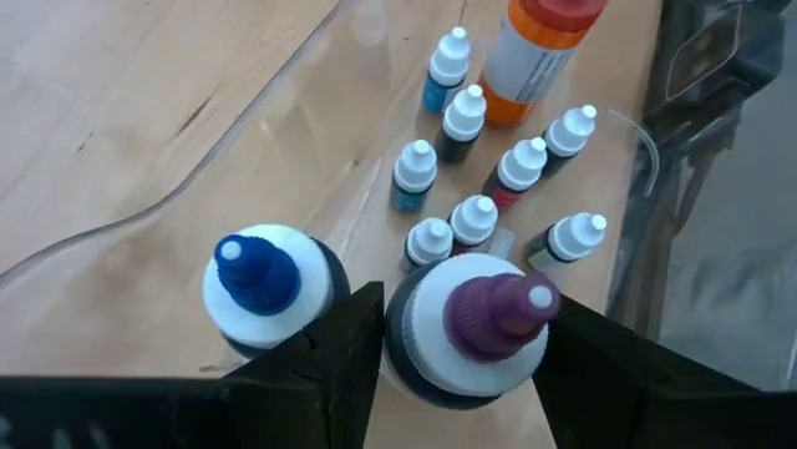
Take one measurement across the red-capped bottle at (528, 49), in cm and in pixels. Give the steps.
True size: about 3.3 cm
Opposite edges: (500, 29), (559, 71)
Size in pixels = sqrt((559 - 500)^2 + (71 - 29)^2) = 72 px
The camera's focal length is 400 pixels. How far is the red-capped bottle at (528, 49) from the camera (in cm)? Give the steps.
Distance from the camera = focal length * true size / size in pixels = 400 * 3.3 / 72 = 18.3 cm
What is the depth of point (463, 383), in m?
0.074
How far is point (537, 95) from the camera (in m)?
0.201
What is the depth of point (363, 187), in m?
0.203
